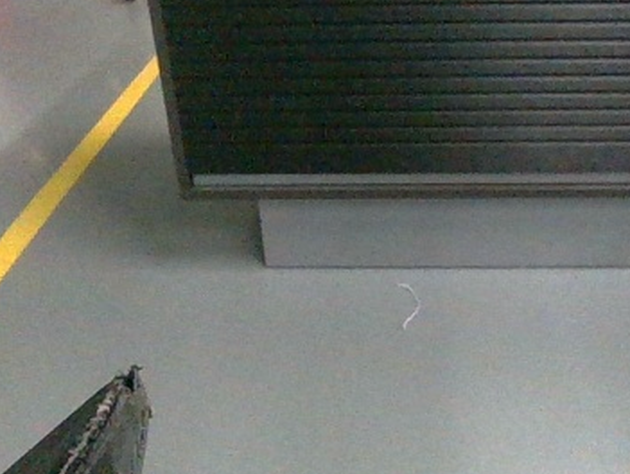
Camera-to-spot at x=345, y=97 range?
Answer: approx. 92.4 cm
Camera-to-spot at x=121, y=412 range?
Answer: approx. 9.4 cm
Camera-to-spot at x=526, y=0 range?
Answer: approx. 83.6 cm
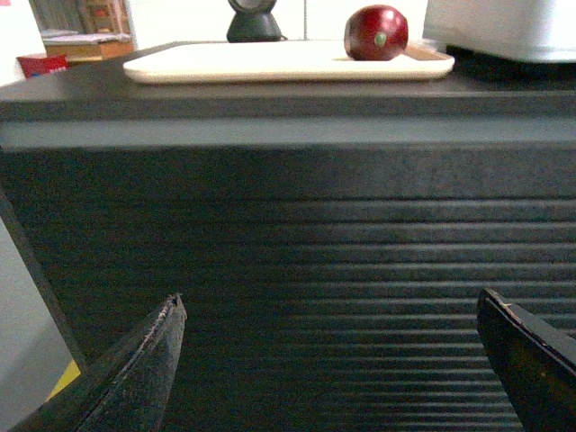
Camera-to-spot at x=73, y=415 range?
Answer: approx. 6.2 cm
Camera-to-dark red mango at x=377, y=33 range?
Answer: approx. 33.3 cm
Camera-to-spot at x=98, y=161 range?
Answer: approx. 29.9 cm
